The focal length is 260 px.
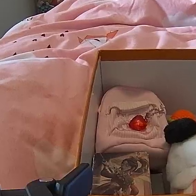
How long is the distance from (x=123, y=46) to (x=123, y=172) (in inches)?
12.60

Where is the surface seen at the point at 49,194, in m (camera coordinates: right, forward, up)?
(-0.019, 0.090, -0.035)

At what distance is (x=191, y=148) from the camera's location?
0.238m

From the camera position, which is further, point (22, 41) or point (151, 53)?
point (22, 41)

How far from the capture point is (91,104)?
10.70 inches

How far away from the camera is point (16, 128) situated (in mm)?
253

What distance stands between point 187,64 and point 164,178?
0.156 meters

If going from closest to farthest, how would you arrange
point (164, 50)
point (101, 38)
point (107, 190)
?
point (107, 190) < point (164, 50) < point (101, 38)

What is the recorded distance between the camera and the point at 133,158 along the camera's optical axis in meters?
0.261

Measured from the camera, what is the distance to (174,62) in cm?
33.1

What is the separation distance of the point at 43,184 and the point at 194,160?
176 mm

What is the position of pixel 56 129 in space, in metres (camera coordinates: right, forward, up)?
(-0.051, 0.306, -0.037)

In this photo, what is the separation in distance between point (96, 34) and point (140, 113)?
1.124ft

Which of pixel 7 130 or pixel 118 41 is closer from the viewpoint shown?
pixel 7 130

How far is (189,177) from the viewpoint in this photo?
8.80 inches

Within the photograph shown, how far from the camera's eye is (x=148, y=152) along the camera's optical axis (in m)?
0.268

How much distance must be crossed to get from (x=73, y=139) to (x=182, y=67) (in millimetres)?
174

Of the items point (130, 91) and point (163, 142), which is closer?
point (163, 142)

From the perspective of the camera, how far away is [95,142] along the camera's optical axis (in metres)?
0.286

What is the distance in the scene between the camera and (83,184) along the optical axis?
12.0 centimetres

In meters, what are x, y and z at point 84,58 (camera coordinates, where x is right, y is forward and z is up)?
(-0.027, 0.475, 0.072)

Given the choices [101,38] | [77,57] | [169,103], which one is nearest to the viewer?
[169,103]

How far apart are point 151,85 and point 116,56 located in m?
0.067
